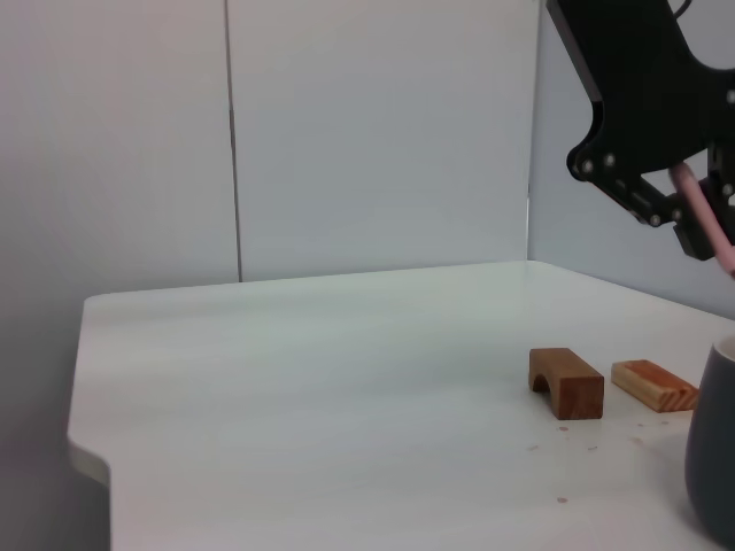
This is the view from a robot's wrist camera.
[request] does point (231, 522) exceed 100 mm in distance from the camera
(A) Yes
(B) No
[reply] A
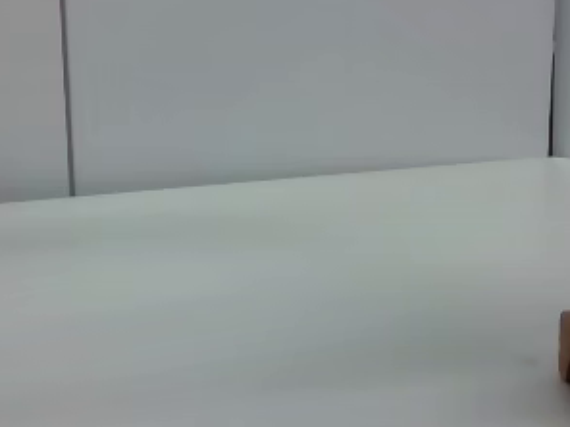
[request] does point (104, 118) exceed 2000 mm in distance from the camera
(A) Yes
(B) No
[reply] B
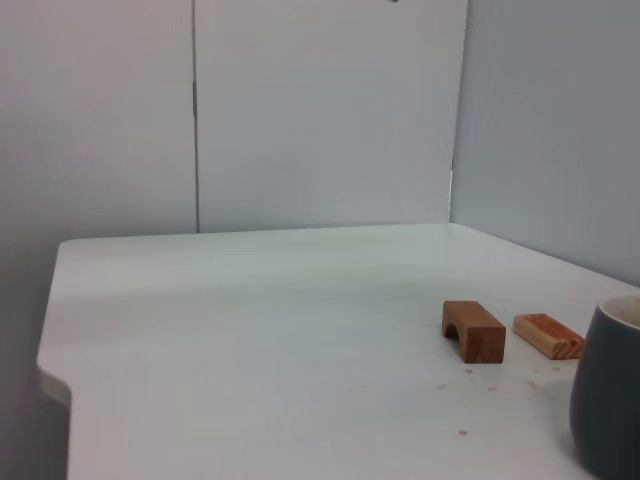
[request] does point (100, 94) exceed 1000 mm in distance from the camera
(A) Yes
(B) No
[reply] B
